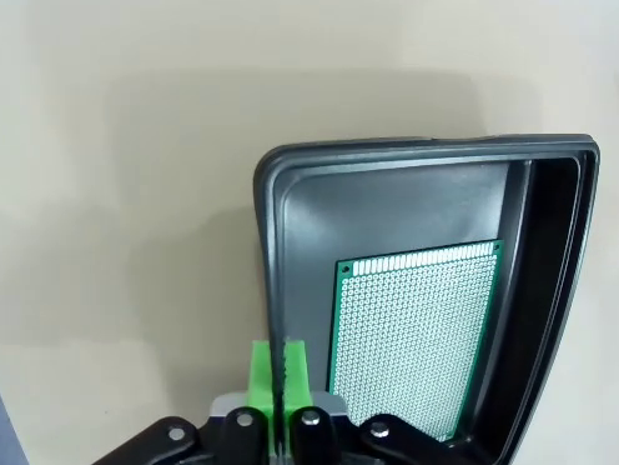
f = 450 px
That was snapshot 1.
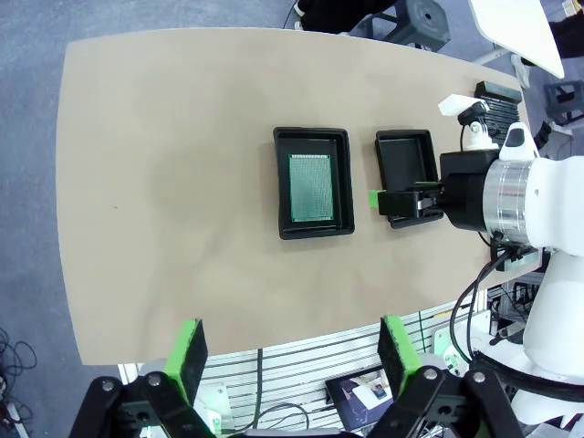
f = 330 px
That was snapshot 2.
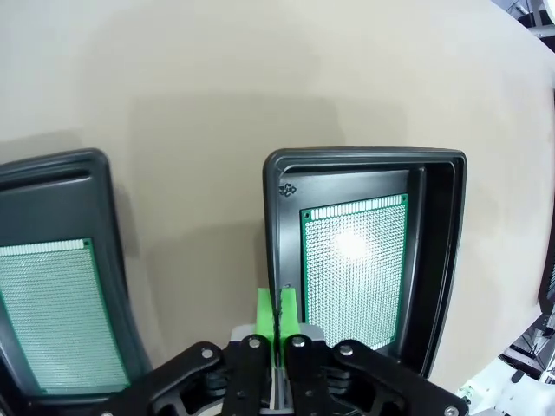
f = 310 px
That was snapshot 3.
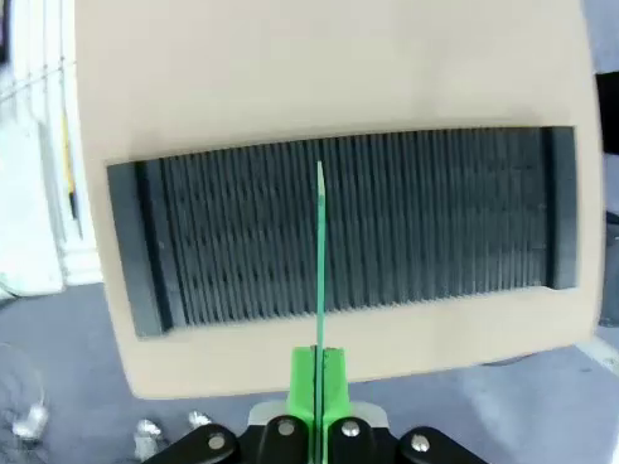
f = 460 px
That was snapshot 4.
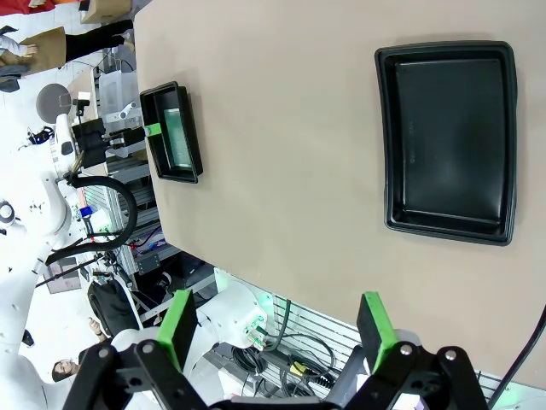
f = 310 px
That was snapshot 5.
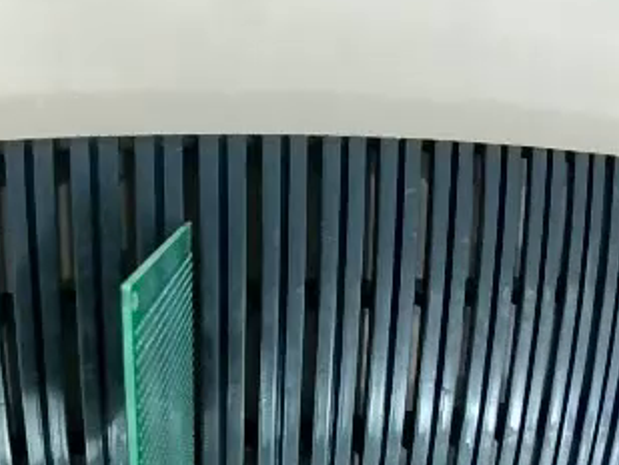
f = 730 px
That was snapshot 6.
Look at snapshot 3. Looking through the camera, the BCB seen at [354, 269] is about 19.0 centimeters away.
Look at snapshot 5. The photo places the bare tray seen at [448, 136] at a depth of 26.9 centimeters.
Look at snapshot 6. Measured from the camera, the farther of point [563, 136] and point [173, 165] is point [563, 136].
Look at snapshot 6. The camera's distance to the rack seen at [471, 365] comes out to 20.6 centimeters.
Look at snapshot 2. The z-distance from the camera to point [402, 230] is 64.8 centimeters.
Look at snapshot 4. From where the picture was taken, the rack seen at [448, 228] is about 45.5 centimeters away.
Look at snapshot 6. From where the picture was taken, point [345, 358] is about 19.5 centimeters away.
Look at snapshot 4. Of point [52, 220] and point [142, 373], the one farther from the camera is point [52, 220].
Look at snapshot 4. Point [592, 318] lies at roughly 50.4 centimeters from the camera.
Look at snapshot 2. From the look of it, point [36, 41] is 107.9 centimeters from the camera.
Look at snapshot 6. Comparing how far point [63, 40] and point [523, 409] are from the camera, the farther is point [523, 409].
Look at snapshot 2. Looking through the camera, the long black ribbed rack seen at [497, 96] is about 70.3 centimeters away.
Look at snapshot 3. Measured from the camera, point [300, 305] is 18.2 centimeters away.
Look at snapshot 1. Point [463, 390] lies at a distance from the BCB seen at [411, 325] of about 6.1 centimeters.
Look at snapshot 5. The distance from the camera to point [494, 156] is 24.1 centimeters.
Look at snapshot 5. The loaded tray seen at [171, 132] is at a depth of 59.5 centimeters.
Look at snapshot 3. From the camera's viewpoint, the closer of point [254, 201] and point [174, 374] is point [174, 374].
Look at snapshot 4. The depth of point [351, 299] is 46.5 centimeters.
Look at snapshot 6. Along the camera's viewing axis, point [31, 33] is 17.9 centimeters out.
